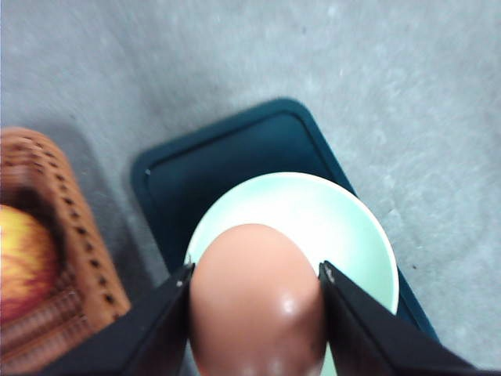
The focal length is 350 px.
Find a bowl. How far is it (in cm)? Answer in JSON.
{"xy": [337, 227], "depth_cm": 26.5}
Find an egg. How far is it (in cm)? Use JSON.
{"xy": [257, 301], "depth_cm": 9.8}
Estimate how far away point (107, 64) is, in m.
0.314
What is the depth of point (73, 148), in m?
0.290
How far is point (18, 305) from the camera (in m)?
0.210
